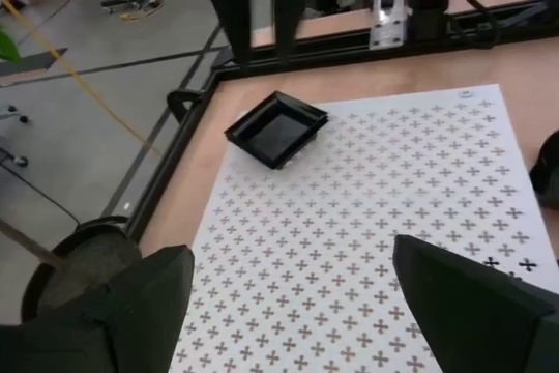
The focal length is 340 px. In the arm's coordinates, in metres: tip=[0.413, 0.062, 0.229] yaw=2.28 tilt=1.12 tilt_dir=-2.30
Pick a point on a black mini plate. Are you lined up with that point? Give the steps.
Black mini plate: pixel (278, 127)
Where the gripper would land if lowered vertically: (331, 346)
Offset right in the image: about -0.015 m
Offset up in the image: about 0.165 m
Image right, in the arm's axes = (cos(yaw), sin(yaw)) = (cos(2.28), sin(2.28)) = (-0.651, 0.759)
Image up, in the arm's axes = (-sin(yaw), cos(yaw)) = (-0.759, -0.651)
Move = offset right * image right + offset up * image up = -0.015 * (-0.651, 0.759) + 0.165 * (-0.759, -0.651) = (-0.115, -0.119) m
New position = tip + move = (0.413, 0.062) + (-0.115, -0.119) = (0.298, -0.057) m
Distance to move = sqrt((-0.115)^2 + (-0.119)^2) = 0.165 m
Lined up (within 0.02 m)? 0.165 >= 0.02, so no
